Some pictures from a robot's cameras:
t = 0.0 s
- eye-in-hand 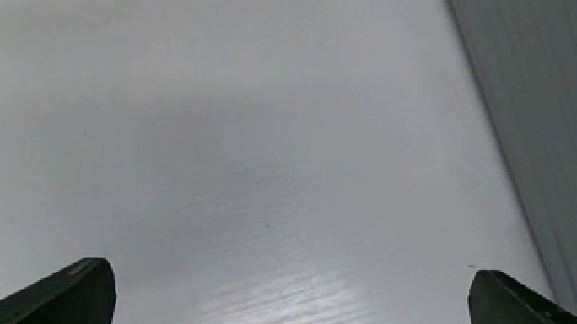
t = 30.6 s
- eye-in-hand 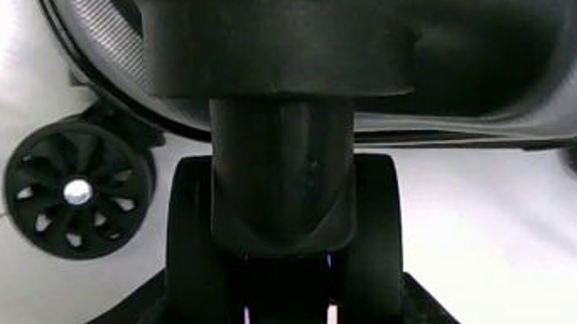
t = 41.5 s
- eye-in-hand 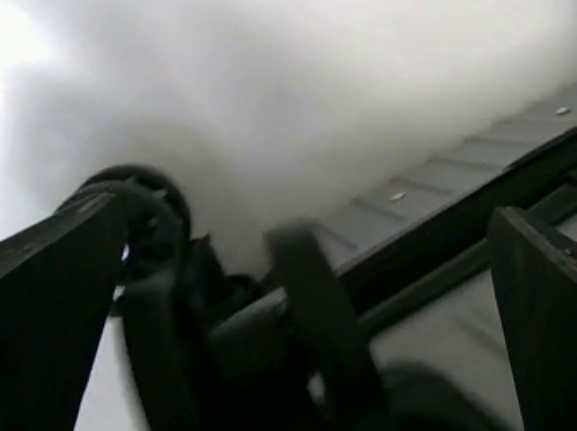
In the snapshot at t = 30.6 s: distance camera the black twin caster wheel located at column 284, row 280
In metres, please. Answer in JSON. {"result_m": 0.122}
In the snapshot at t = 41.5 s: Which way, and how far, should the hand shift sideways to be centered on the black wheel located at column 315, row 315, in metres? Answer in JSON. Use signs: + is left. {"left_m": -0.003}
